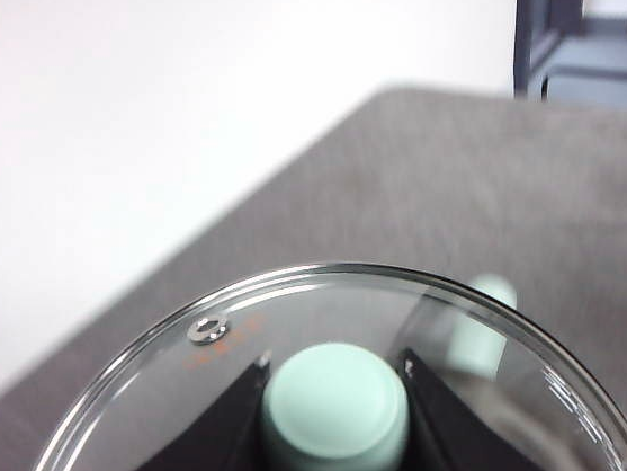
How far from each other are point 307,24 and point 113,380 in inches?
23.95

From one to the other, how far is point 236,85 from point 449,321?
1.635ft

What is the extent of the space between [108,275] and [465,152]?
1.469 feet

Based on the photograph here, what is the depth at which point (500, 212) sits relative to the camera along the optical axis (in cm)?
54.7

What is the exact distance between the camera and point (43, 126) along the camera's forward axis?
45.1 centimetres

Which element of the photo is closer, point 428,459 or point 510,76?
point 428,459

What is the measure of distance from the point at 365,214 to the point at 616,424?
45.4cm

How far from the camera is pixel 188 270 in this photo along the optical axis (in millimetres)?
560

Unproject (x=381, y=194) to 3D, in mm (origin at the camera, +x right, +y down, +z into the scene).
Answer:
(81, -49, 612)

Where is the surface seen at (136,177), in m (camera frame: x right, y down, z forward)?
(-0.180, -0.059, 0.535)

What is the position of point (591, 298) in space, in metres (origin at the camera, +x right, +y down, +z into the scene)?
(0.240, 0.054, 0.433)

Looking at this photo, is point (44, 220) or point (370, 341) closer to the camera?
point (370, 341)

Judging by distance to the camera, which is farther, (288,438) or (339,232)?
(339,232)

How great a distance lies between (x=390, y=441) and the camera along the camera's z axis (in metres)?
0.091

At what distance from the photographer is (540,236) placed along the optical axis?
0.506 meters

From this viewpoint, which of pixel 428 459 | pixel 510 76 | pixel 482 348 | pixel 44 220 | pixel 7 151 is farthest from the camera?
pixel 510 76

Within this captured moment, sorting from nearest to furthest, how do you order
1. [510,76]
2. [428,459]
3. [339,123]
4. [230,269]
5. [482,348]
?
[428,459] < [482,348] < [230,269] < [339,123] < [510,76]

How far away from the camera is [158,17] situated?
50.9cm

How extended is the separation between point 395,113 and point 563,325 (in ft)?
1.461

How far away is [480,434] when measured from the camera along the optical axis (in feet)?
0.266

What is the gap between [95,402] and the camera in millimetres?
160

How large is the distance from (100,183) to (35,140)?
2.82 inches

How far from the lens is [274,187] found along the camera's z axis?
66.3 centimetres
